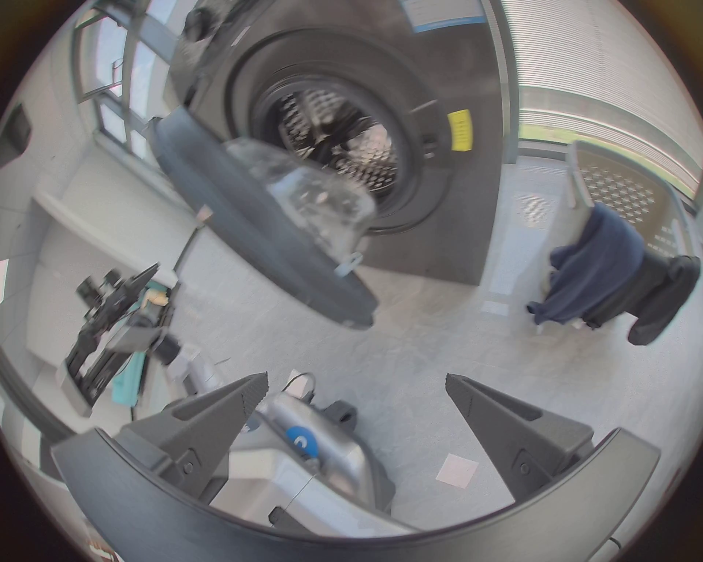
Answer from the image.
Question: Is point (195, 324) nearer the camera than point (240, 367), or is it the reverse?
Answer: Point (240, 367).

Question: Figure out whether point (449, 228) or point (231, 319) is nearer the camera.
Answer: I'd say point (449, 228).

Question: How much farther off is point (224, 355) than point (296, 413)? Report lengths in mm.
Answer: 601 mm behind.

Question: What is the distance between point (296, 413) and point (231, 319), measured point to point? Report lengths in mm.
Answer: Looks like 953 mm.

Question: How far apart are point (209, 300) and point (240, 367) in real space, point to point? Report lengths in mm.
Answer: Roughly 842 mm in a straight line.

Question: Find the distance between point (209, 300) and the camera. Report lengths in mm.
Answer: I'd say 1381 mm.

